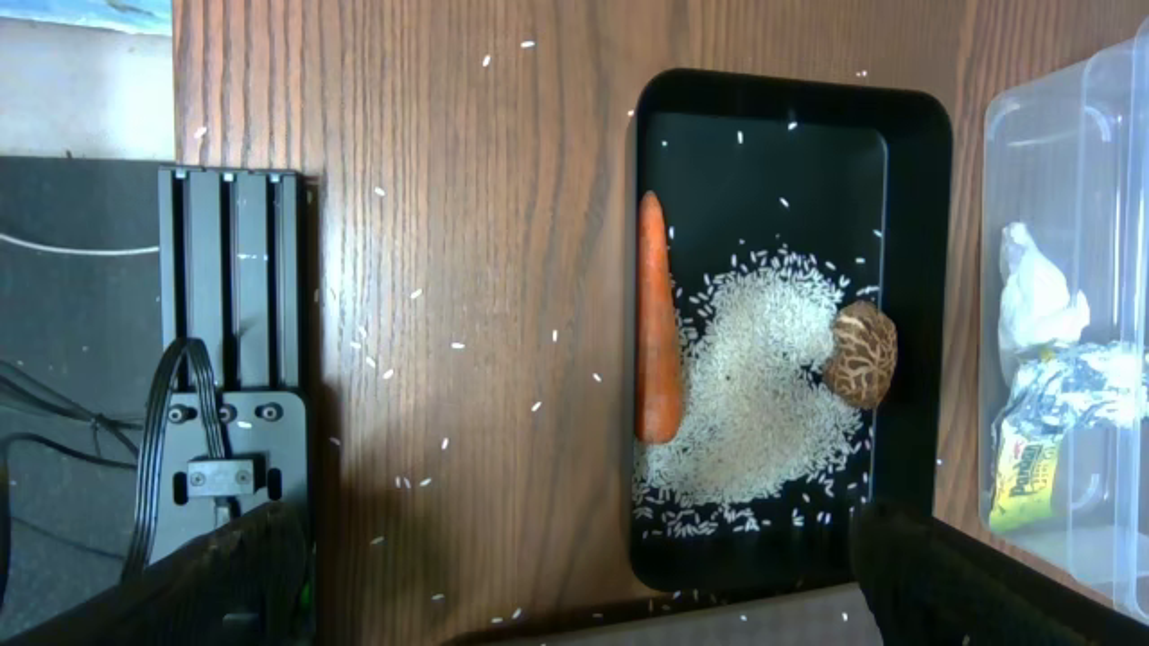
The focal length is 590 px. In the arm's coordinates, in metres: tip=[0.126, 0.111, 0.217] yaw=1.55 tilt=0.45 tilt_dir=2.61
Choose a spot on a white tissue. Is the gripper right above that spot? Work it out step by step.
White tissue: at (1043, 320)
Going straight down, the gripper lands at: (480, 357)
Offset right in the picture ≈ 0.347 m
Offset up in the picture ≈ 0.021 m
Picture right, in the arm's axes = (cos(yaw), sin(yaw)) = (cos(1.55), sin(1.55)) = (0.021, 1.000)
Picture up, in the arm's axes = (-sin(yaw), cos(yaw)) = (-1.000, 0.021)
Move = offset right · picture right + offset up · picture up = 0.347 · (0.021, 1.000) + 0.021 · (-1.000, 0.021) = (-0.014, 0.347) m
Target = tip + move = (0.126, 0.111) + (-0.014, 0.347) = (0.112, 0.458) m
Length of the move = √((-0.014)² + 0.347²) = 0.347 m
Lined up (within 0.02 m)? 0.347 ≥ 0.02, so no
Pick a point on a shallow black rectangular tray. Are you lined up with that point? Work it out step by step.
Shallow black rectangular tray: at (855, 167)
Going straight down, the gripper lands at: (480, 357)
Offset right in the picture ≈ 0.223 m
Offset up in the picture ≈ 0.112 m
Picture right, in the arm's axes = (cos(yaw), sin(yaw)) = (cos(1.55), sin(1.55)) = (0.021, 1.000)
Picture up, in the arm's axes = (-sin(yaw), cos(yaw)) = (-1.000, 0.021)
Move = offset right · picture right + offset up · picture up = 0.223 · (0.021, 1.000) + 0.112 · (-1.000, 0.021) = (-0.107, 0.225) m
Target = tip + move = (0.126, 0.111) + (-0.107, 0.225) = (0.019, 0.336) m
Length of the move = √((-0.107)² + 0.225²) = 0.249 m
Lined up (within 0.02 m)? 0.249 ≥ 0.02, so no
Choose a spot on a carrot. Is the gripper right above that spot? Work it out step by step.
Carrot: at (659, 365)
Going straight down, the gripper lands at: (480, 357)
Offset right in the picture ≈ 0.092 m
Offset up in the picture ≈ -0.002 m
Picture right, in the arm's axes = (cos(yaw), sin(yaw)) = (cos(1.55), sin(1.55)) = (0.021, 1.000)
Picture up, in the arm's axes = (-sin(yaw), cos(yaw)) = (-1.000, 0.021)
Move = offset right · picture right + offset up · picture up = 0.092 · (0.021, 1.000) + (-0.002) · (-1.000, 0.021) = (0.004, 0.092) m
Target = tip + move = (0.126, 0.111) + (0.004, 0.092) = (0.130, 0.203) m
Length of the move = √(0.004² + 0.092²) = 0.092 m
Lined up (within 0.02 m)? 0.092 ≥ 0.02, so no
